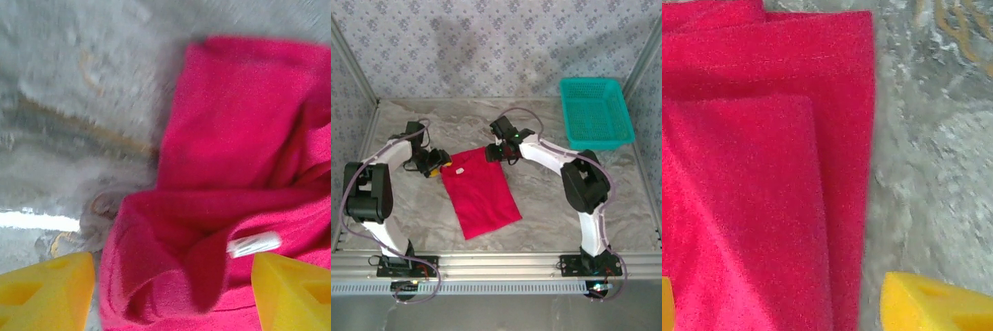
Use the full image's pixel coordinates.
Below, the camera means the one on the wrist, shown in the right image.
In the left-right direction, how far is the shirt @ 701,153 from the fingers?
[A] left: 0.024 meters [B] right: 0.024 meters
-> [A]
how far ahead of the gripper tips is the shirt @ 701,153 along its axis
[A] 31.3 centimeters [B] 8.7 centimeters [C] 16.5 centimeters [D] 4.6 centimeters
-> [D]
